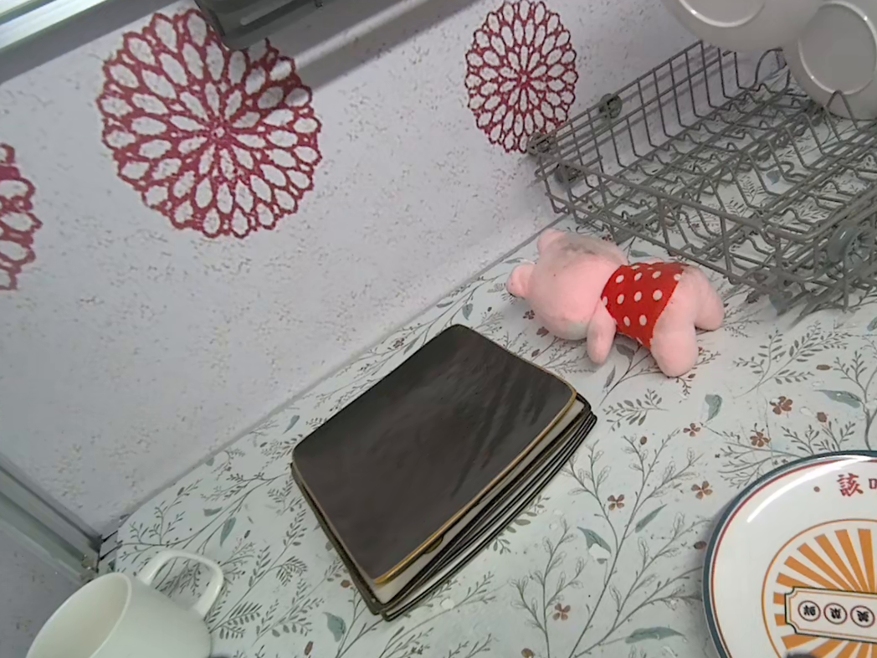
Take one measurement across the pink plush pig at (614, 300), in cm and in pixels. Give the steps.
Actual size ≈ 9.4 cm
Edge pixels: (596, 363), (627, 259)
Apparent size = √((627 - 596)² + (363 - 259)²) = 109 px
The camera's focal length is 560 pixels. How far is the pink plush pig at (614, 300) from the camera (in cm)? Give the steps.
Distance from the camera = focal length · actual size / apparent size = 560 · 9.4 / 109 = 48.3 cm
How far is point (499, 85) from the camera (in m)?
0.724
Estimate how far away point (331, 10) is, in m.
0.604
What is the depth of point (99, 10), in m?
0.511
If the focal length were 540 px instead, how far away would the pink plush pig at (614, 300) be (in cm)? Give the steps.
Distance from the camera = focal length · actual size / apparent size = 540 · 9.4 / 109 = 46.6 cm
